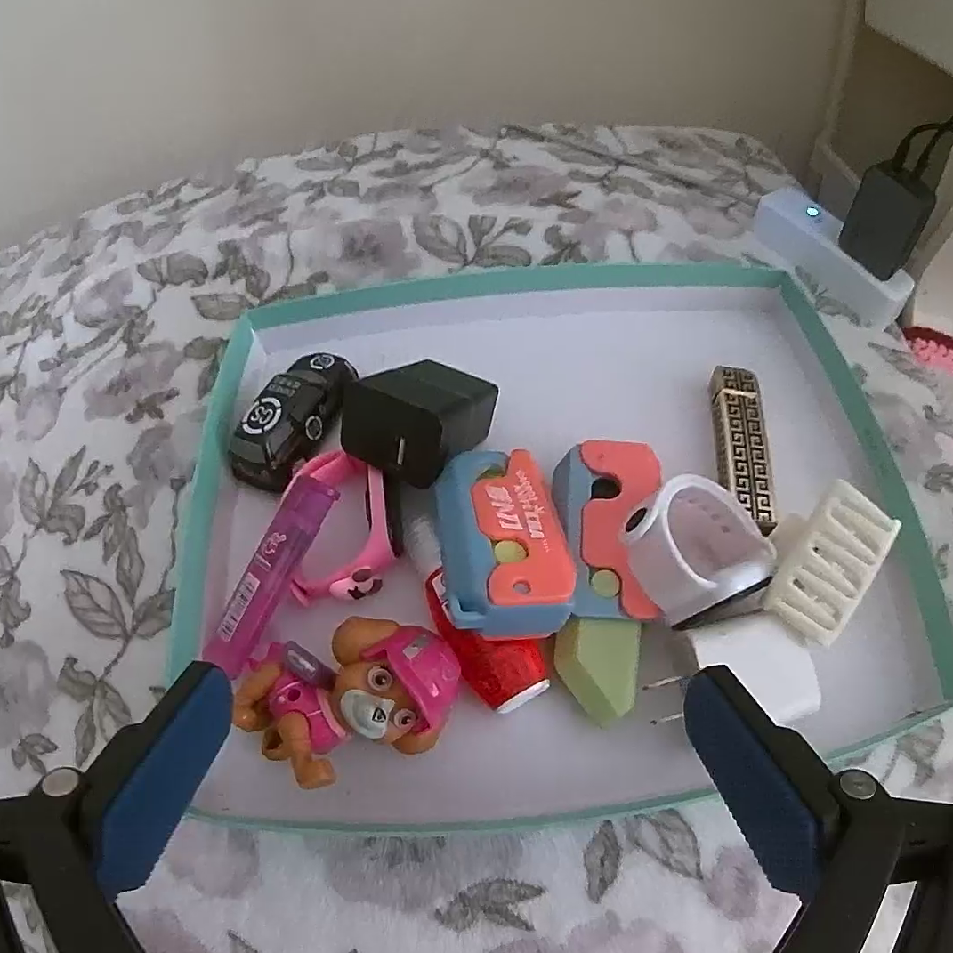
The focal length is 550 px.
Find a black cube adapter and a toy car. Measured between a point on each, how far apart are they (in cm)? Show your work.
Black cube adapter: pixel (407, 419), depth ≈ 18.7 cm
Toy car: pixel (288, 419), depth ≈ 21.8 cm
Gap across the image ≈ 5.2 cm
Depth gap = 21.8 − 18.7 = 3.1 cm
Straight-line distance = √(gap across the image² + depth gap²) = √(5.2² + 3.1²) = 6.1 cm
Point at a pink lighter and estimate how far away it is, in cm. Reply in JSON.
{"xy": [263, 584], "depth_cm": 18.5}
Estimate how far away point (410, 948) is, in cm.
14.2
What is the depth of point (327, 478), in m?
0.215
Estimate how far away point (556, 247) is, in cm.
29.3
